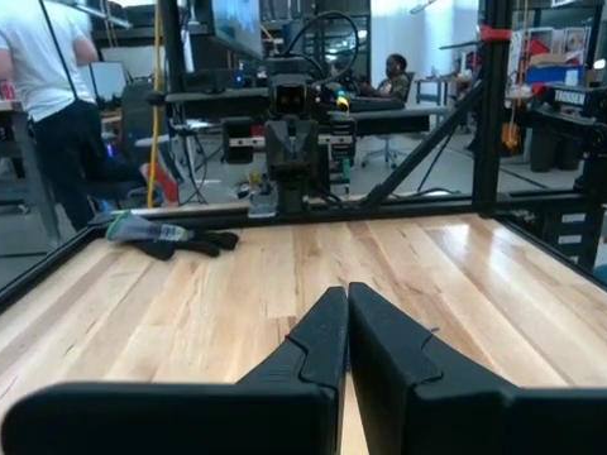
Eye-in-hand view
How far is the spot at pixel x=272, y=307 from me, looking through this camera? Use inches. 18.7 in.
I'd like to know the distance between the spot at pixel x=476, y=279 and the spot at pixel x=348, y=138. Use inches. I get 10.5 in.
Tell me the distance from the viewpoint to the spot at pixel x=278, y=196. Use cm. Its depth is about 74.3 cm.
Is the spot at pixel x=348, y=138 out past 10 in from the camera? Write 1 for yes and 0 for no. 1
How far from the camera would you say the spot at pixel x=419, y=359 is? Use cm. Roughly 6.4 cm from the viewpoint.
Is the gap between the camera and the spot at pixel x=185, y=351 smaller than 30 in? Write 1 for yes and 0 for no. 1
